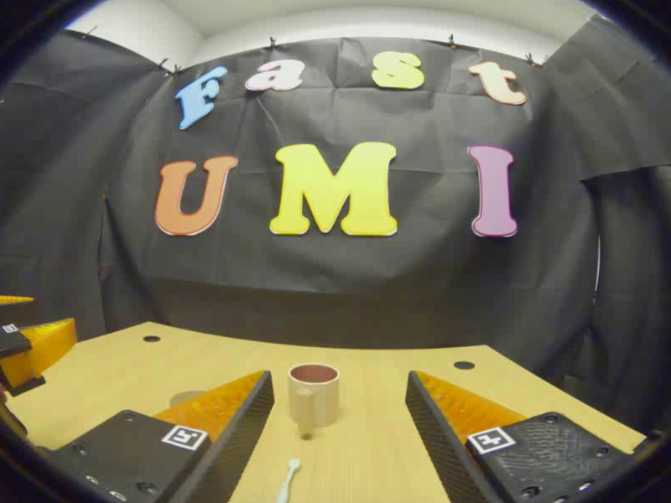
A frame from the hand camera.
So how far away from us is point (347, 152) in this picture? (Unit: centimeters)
around 75.7 cm
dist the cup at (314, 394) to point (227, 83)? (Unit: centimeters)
around 122.6 cm
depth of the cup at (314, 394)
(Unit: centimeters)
around 33.1 cm
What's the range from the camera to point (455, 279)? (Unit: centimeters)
around 68.4 cm
